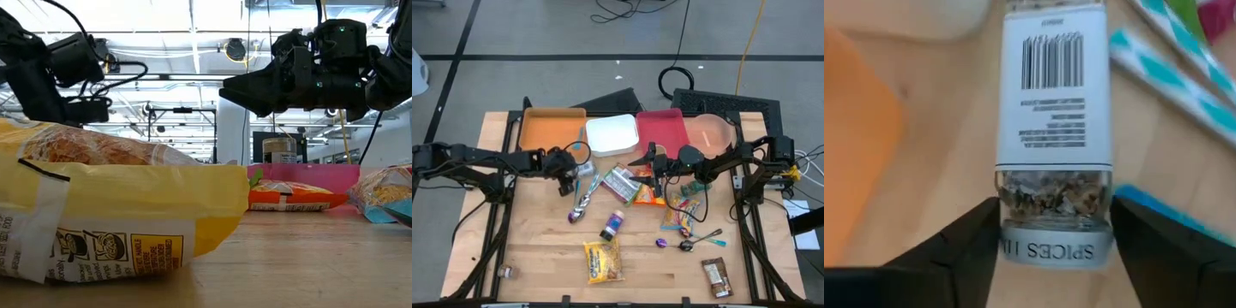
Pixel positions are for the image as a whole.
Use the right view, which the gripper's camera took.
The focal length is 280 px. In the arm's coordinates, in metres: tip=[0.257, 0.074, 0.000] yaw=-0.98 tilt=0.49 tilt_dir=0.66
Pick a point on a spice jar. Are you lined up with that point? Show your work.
Spice jar: pixel (1053, 129)
Spot straight below the gripper: (1053, 204)
Gap right in the picture ≈ -0.001 m
Gap up in the picture ≈ 0.026 m
Picture right, in the arm's axes = (cos(yaw), sin(yaw)) = (cos(-0.98), sin(-0.98)) = (0.557, -0.830)
Picture up, in the arm's axes = (-sin(yaw), cos(yaw)) = (0.830, 0.557)
Move = gap right · picture right + gap up · picture up = -0.001 · (0.557, -0.830) + 0.026 · (0.830, 0.557) = (0.021, 0.015) m
Goal = tip + move = (0.257, 0.074) + (0.021, 0.015) = (0.278, 0.089) m
Length of the move = √(0.021² + 0.015²) = 0.026 m
Lined up (within 0.02 m)? 0.026 ≥ 0.02, so no
